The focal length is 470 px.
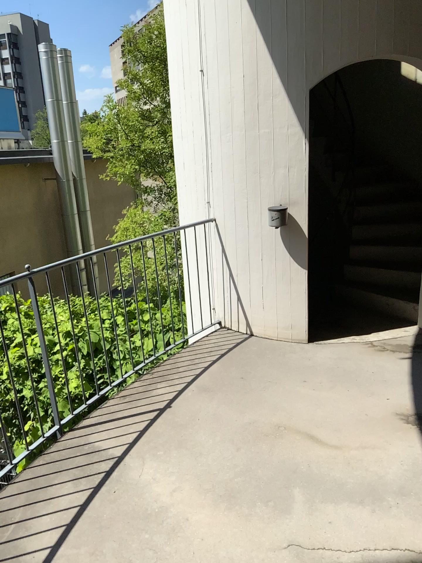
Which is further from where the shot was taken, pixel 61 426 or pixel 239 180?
pixel 239 180

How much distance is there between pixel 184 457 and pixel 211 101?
2774 mm

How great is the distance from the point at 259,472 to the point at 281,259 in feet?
6.09

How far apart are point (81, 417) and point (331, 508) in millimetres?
1577

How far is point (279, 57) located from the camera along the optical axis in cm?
342

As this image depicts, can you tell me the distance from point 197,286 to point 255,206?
3.12 feet

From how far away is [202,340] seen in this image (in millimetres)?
4070

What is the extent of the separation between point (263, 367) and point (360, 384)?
0.71 meters

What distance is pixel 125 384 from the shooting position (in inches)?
131

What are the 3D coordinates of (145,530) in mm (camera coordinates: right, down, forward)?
(-287, 1123, 2068)

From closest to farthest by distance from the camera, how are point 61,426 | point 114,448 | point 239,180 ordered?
point 114,448, point 61,426, point 239,180

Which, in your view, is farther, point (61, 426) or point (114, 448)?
point (61, 426)

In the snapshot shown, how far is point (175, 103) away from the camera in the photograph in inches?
167

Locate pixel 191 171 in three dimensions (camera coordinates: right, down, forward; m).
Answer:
(-0.17, -0.96, 4.34)

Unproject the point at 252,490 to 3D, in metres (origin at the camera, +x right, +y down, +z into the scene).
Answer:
(0.21, 1.04, 2.28)

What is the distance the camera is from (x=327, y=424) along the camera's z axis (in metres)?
2.78

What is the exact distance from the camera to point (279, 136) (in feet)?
11.8

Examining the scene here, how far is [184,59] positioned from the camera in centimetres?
403

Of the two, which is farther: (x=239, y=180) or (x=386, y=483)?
(x=239, y=180)

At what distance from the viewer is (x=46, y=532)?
6.87 feet

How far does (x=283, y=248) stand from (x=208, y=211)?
0.82m

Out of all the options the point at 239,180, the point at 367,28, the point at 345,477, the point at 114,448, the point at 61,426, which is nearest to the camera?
the point at 345,477

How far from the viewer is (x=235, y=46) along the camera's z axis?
359cm
